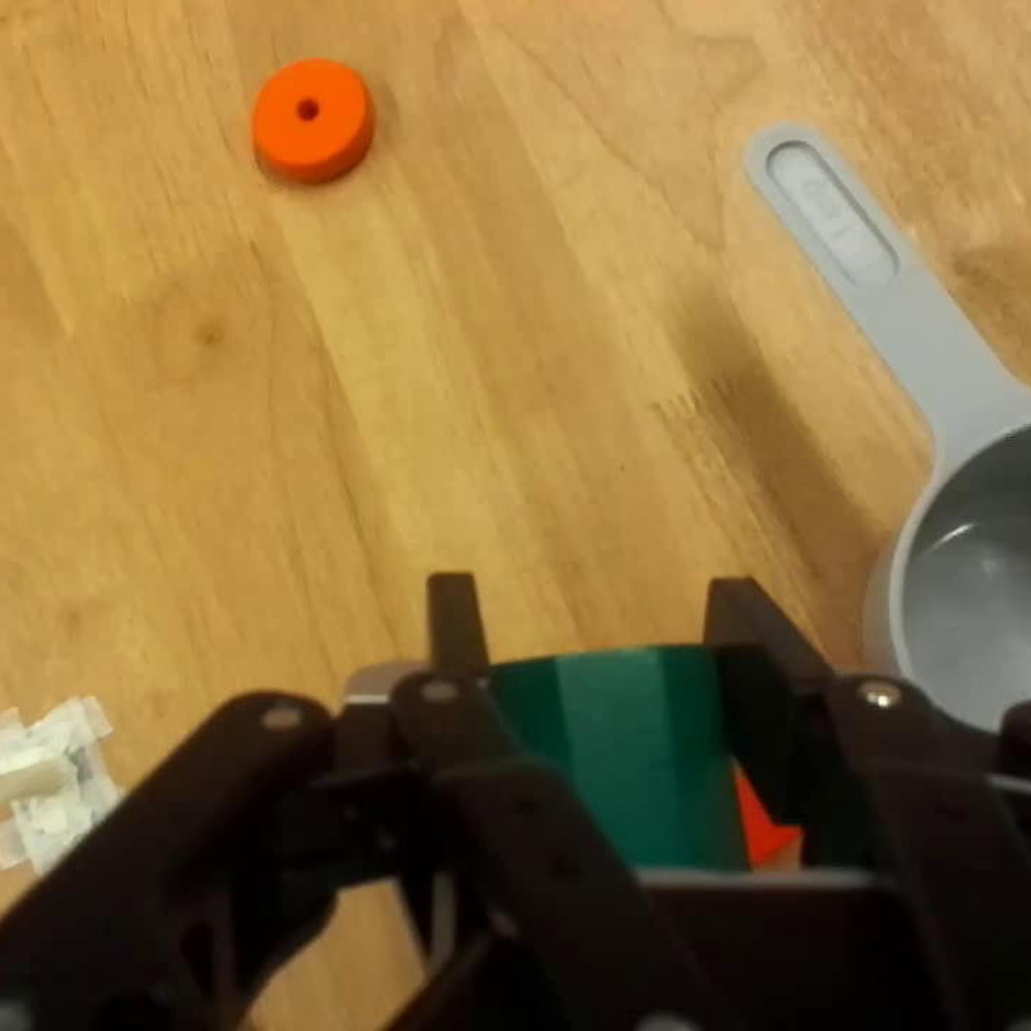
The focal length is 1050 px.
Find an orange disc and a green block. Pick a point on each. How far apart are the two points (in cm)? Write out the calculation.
Orange disc: pixel (311, 123), depth ≈ 31.4 cm
Green block: pixel (609, 710), depth ≈ 15.1 cm
Difference across the image ≈ 15.7 cm
Depth difference = 31.4 - 15.1 = 16.3 cm
Total distance = sqrt(difference across the image^2 + depth difference^2) = sqrt(15.7^2 + 16.3^2) = 22.6 cm
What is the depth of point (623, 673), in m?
0.15
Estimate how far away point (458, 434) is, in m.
0.30
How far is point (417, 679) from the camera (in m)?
0.13
